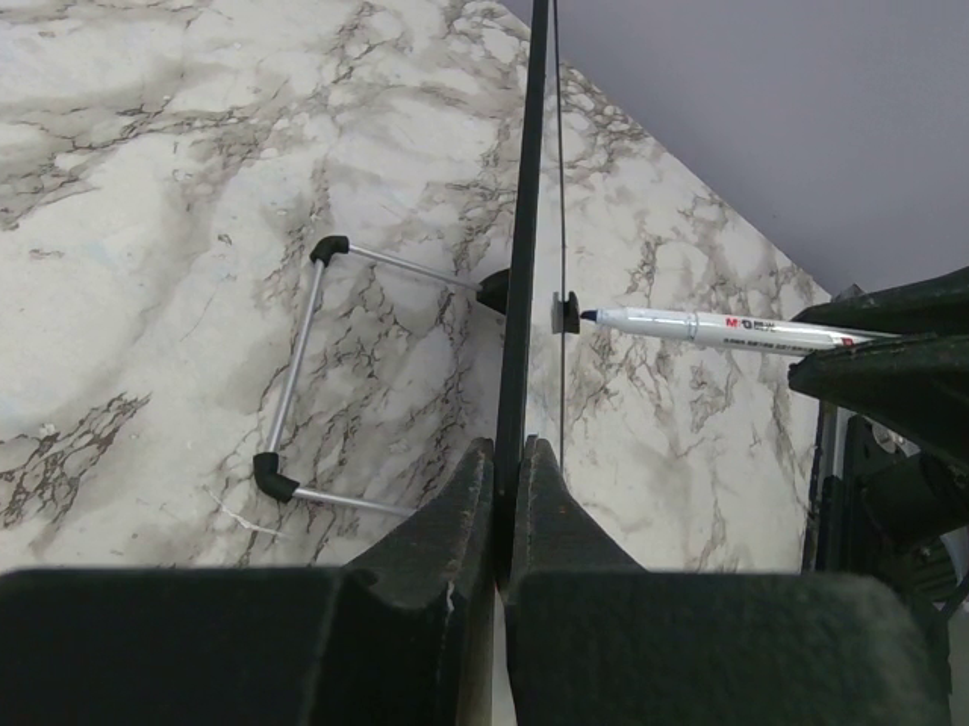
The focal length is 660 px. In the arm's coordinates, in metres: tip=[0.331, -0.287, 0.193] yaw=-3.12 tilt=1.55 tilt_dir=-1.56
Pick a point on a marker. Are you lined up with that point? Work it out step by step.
Marker: at (722, 331)
Spot straight below the gripper: (314, 649)
Offset right in the image ≈ 0.060 m
Offset up in the image ≈ 0.050 m
Image right, in the arm's axes = (cos(yaw), sin(yaw)) = (cos(-3.12), sin(-3.12)) = (-1.000, -0.022)
Image up, in the arm's axes = (-sin(yaw), cos(yaw)) = (0.022, -1.000)
Move = offset right × image right + offset up × image up = 0.060 × (-1.000, -0.022) + 0.050 × (0.022, -1.000) = (-0.059, -0.051) m
Target = tip + move = (0.331, -0.287) + (-0.059, -0.051) = (0.272, -0.338) m
Length of the move = √((-0.059)² + (-0.051)²) = 0.078 m
Lined up (within 0.02 m)? 0.078 ≥ 0.02, so no
